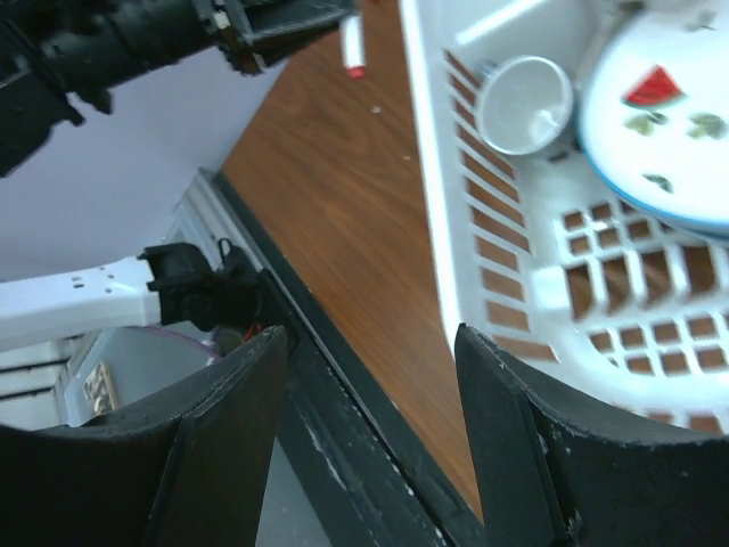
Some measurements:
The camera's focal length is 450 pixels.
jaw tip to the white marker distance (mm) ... 259
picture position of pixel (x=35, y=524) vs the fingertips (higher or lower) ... lower
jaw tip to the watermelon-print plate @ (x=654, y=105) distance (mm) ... 267
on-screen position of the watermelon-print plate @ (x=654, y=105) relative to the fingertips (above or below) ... above
